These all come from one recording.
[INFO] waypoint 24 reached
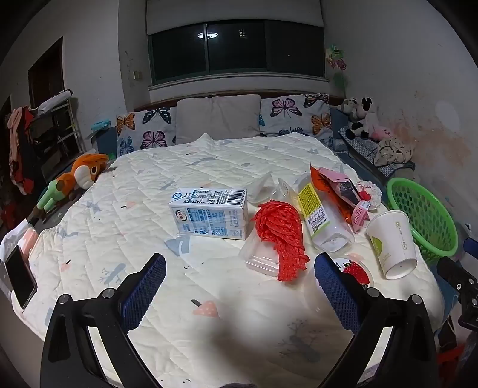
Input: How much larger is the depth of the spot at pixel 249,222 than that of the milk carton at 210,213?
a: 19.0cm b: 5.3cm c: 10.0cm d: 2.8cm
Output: b
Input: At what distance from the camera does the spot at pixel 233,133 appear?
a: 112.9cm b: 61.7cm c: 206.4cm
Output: a
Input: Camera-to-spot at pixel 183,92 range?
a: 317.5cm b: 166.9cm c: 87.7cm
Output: b
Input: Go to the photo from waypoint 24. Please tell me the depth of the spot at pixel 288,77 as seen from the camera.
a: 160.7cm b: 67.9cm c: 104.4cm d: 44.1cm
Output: a
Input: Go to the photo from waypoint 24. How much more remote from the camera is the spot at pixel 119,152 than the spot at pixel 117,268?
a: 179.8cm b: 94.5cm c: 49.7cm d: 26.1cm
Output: b
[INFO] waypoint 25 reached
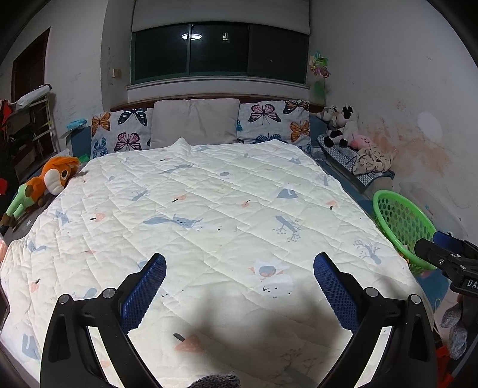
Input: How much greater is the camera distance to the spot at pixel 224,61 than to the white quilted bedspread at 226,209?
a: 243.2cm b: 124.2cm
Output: b
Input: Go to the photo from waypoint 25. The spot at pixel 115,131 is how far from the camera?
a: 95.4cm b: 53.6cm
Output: a
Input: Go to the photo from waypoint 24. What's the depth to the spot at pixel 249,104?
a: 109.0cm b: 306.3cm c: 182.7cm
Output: a
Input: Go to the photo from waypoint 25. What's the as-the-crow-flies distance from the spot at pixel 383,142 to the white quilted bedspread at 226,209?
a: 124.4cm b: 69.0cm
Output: a
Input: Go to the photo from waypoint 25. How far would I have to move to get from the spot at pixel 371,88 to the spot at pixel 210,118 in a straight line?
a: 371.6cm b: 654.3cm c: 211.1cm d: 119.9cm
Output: d
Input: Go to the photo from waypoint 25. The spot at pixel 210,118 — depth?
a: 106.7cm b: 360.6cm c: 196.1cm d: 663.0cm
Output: a
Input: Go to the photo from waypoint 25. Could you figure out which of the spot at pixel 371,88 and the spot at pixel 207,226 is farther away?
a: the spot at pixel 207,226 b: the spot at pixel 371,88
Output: b
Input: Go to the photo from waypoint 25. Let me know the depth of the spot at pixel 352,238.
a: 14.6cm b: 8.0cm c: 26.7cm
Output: c
